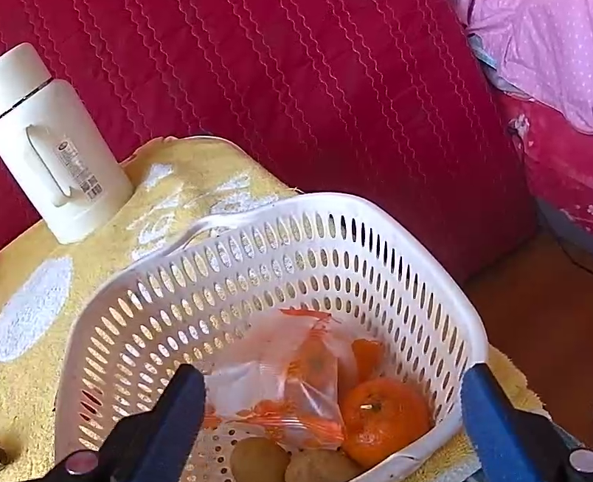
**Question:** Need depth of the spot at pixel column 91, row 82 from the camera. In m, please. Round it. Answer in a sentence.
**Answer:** The spot at pixel column 91, row 82 has a depth from the camera of 0.84 m.

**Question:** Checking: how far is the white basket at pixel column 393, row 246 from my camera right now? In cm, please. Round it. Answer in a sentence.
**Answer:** The depth of the white basket at pixel column 393, row 246 is 20 cm.

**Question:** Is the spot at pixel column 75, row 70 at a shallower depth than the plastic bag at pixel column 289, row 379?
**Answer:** No.

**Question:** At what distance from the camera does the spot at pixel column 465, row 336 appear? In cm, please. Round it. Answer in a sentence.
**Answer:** The spot at pixel column 465, row 336 sits 14 cm from the camera.

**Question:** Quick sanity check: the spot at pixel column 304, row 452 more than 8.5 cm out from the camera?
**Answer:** Yes.

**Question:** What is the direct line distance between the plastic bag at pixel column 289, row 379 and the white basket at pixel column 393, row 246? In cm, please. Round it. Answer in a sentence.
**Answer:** As the crow flies, the plastic bag at pixel column 289, row 379 to the white basket at pixel column 393, row 246 is 7 cm.

